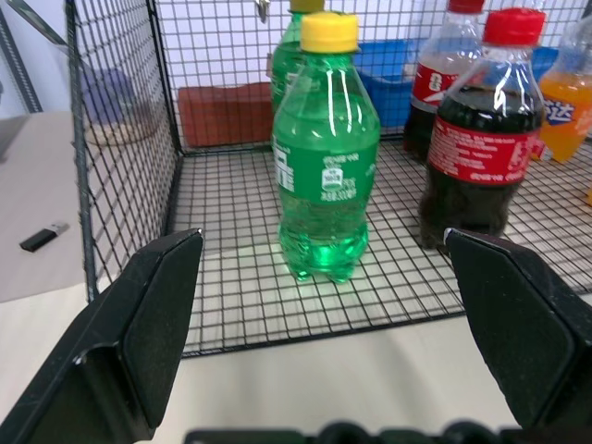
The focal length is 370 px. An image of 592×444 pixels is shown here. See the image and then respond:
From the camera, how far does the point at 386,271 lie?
258 millimetres

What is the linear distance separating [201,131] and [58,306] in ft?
0.784

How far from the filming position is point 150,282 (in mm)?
70

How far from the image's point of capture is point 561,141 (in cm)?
37.0

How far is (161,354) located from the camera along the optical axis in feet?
0.239

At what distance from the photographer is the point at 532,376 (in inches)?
2.70

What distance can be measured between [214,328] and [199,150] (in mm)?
259

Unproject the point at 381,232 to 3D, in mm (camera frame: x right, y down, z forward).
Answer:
(69, 8, 292)

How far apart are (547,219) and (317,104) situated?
241mm

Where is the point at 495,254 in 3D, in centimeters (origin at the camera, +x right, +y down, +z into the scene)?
(4.5, 0.7, 8.2)

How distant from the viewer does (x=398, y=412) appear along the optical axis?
0.180 m

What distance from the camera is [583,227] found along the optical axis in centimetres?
29.8

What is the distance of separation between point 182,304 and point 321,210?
13.5cm

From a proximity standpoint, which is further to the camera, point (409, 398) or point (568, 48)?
point (568, 48)

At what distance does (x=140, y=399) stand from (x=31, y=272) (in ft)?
0.896

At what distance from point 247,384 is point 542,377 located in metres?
0.158

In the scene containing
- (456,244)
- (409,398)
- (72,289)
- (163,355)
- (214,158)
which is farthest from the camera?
(214,158)

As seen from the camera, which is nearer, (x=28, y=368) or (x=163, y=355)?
(x=163, y=355)

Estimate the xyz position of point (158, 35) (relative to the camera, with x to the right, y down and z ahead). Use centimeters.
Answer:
(-13.1, -18.0, 34.5)

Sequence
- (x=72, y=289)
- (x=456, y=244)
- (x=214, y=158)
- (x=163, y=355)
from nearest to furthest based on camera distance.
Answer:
(x=163, y=355)
(x=456, y=244)
(x=72, y=289)
(x=214, y=158)

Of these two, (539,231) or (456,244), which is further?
(539,231)

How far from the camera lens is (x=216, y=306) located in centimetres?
23.5

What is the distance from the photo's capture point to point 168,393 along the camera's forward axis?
0.077 metres
